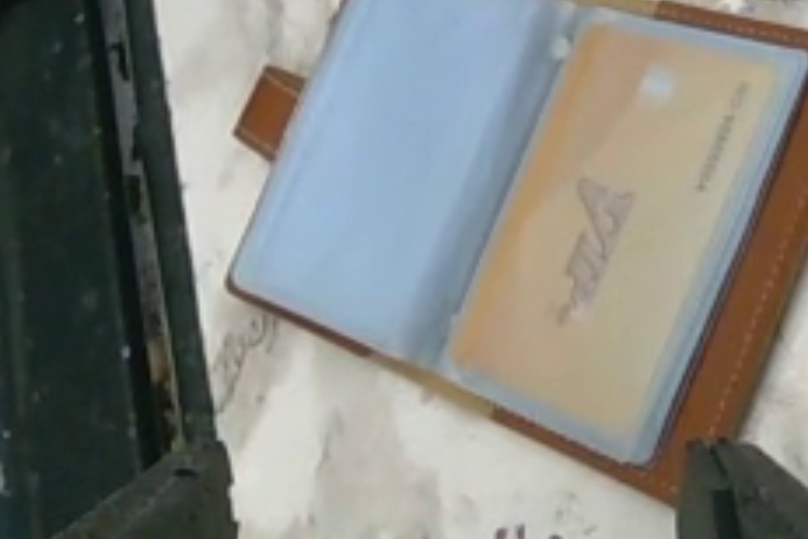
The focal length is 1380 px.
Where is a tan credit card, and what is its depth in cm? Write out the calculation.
Location: (603, 236)
Endpoints: (536, 403), (687, 38)
Span in pixels = sqrt((687 - 536)^2 + (403 - 38)^2) = 395 px
Physical span: about 8.7 cm
Depth = focal length * physical span / span in pixels = 1380 * 8.7 / 395 = 30.4 cm
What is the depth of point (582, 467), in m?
0.31
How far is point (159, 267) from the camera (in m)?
0.41
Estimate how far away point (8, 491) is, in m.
0.42
